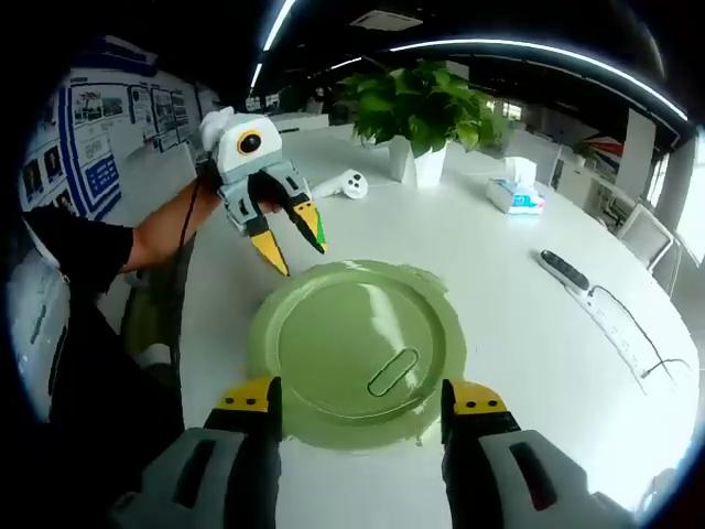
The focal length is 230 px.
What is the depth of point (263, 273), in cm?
31.9
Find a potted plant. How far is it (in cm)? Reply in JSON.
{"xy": [422, 107], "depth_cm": 36.6}
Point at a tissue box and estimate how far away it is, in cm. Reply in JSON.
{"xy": [512, 198], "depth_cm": 44.0}
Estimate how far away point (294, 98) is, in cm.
436.7
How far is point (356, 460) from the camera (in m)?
0.152
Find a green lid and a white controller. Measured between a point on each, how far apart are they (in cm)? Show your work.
Green lid: pixel (360, 336), depth ≈ 17.1 cm
White controller: pixel (350, 182), depth ≈ 47.5 cm
Difference in the image plane ≈ 24.2 cm
Depth difference = 47.5 - 17.1 = 30.4 cm
Total distance = √(difference in the image plane² + depth difference²) = √(24.2² + 30.4²) = 38.9 cm
